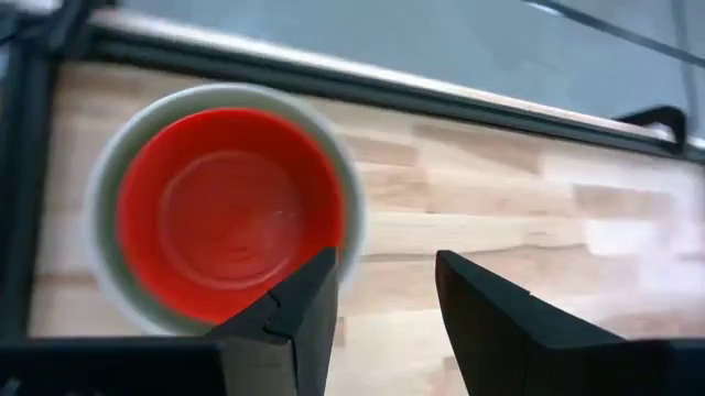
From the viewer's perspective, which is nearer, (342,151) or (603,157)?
(342,151)

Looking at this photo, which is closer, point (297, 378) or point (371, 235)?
point (297, 378)

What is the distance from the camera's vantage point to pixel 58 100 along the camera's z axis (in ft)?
0.78

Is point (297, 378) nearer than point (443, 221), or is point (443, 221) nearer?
point (297, 378)

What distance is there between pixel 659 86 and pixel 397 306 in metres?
3.16

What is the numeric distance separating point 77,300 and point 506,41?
2.11 metres

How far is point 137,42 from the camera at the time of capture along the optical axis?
25.7 cm

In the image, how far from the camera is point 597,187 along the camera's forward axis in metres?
0.46

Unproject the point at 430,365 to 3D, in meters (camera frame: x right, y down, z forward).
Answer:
(0.068, 0.148, 0.321)

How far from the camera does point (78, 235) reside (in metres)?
0.23

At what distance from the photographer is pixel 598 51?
224.6 cm

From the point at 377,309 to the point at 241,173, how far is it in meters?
0.16

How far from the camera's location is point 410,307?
0.32m

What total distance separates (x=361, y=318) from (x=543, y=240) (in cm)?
24.0

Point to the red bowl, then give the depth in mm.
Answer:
(226, 215), 251 mm

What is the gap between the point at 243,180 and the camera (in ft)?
0.85

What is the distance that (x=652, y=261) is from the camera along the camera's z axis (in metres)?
0.48

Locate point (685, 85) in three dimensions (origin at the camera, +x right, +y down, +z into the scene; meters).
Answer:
(2.482, -0.879, 2.654)
